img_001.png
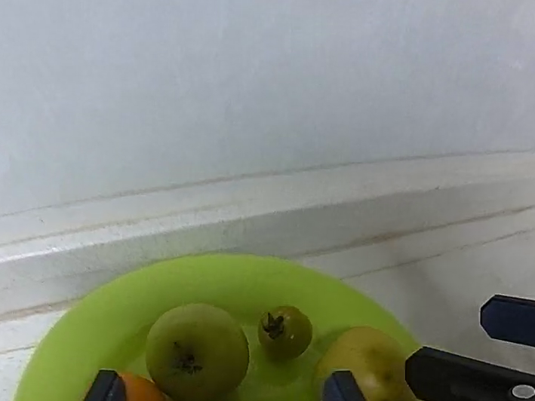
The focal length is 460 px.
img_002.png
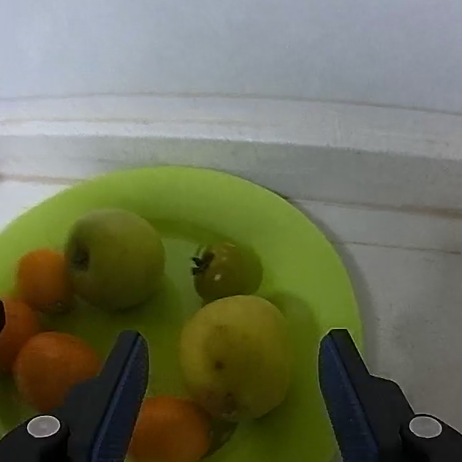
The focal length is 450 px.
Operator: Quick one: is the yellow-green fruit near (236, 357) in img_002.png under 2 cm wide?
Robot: No
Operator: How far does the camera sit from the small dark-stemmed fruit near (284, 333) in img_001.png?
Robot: About 24.0 cm
